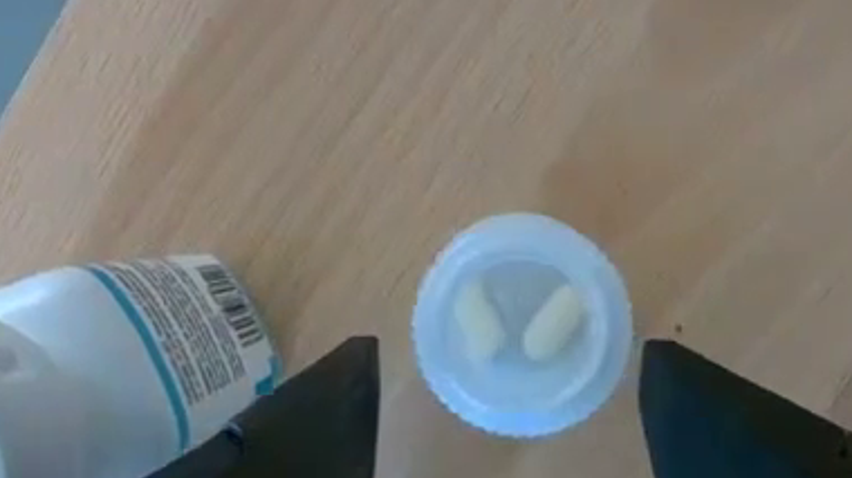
The white bottle near (7, 402) — depth?
Answer: 8.9 centimeters
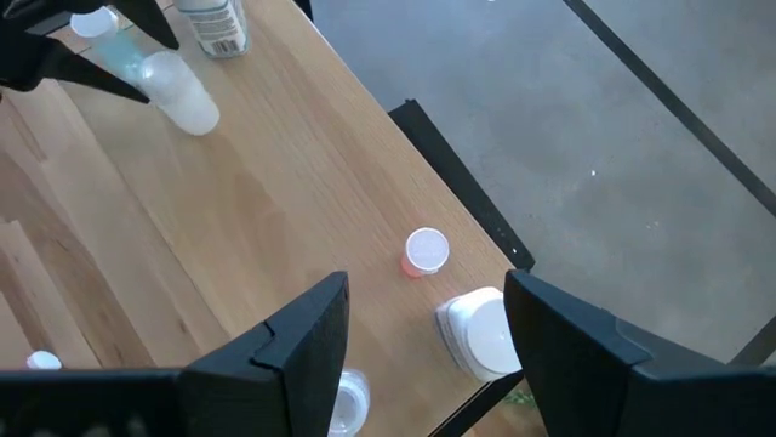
The white bottle near (171, 85) — depth?
Answer: 25.5 centimeters
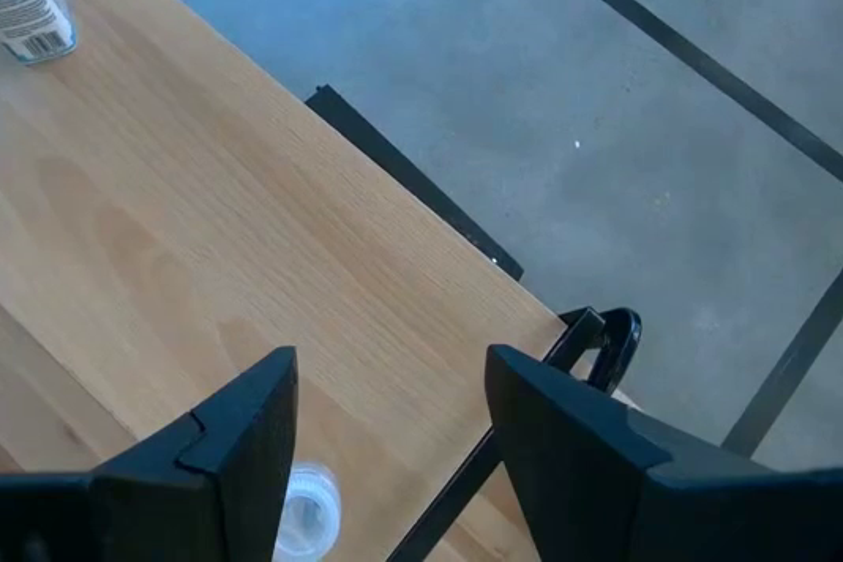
The white cap — depth?
Answer: 20.0 centimeters
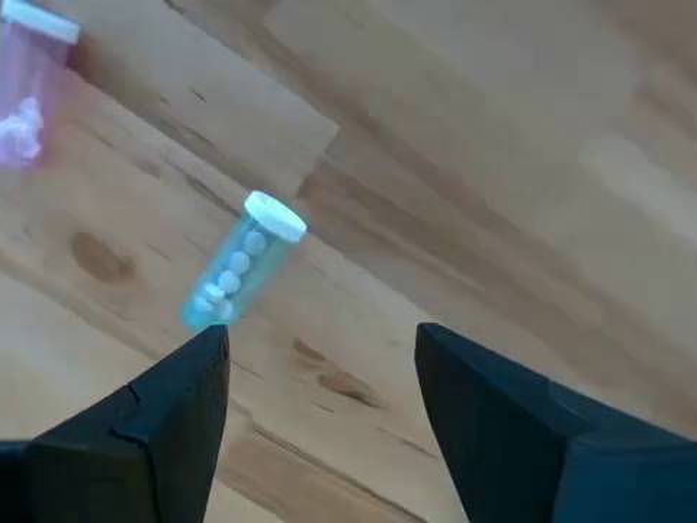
The pink bottle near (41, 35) — depth?
Answer: 18.6 centimeters
